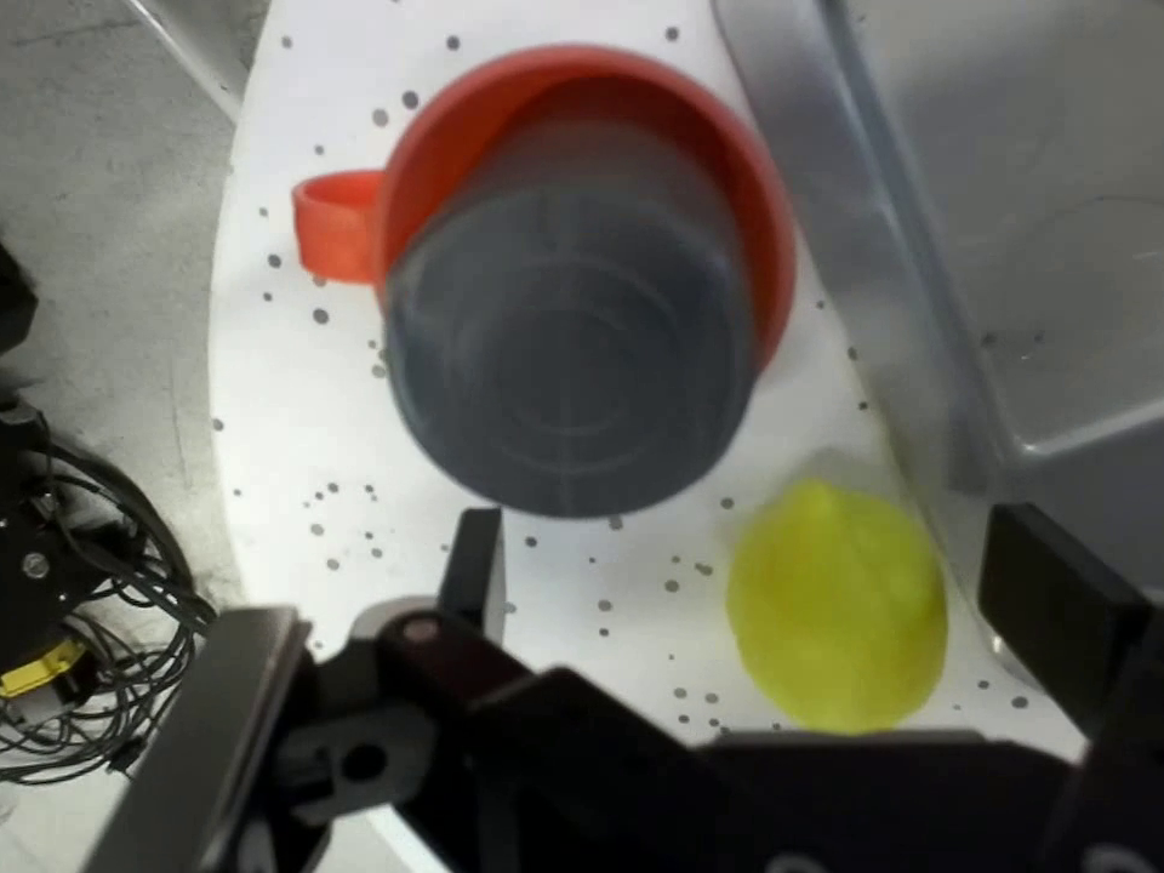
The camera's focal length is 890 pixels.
Operator: Point to a lemon toy, then give the depth in meters.
Robot: x=839, y=606, 0.149 m
Operator: At which pixel can you see a white speckled counter, and how far away, in meters?
Robot: x=331, y=534, 0.200 m
Operator: Check whether the camera can see a grey cup. (Y/N)
Robot: Y
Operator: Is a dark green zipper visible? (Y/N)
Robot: N
Operator: Find the red cup. Give the pixel, then the depth in meters.
Robot: x=338, y=232, 0.132 m
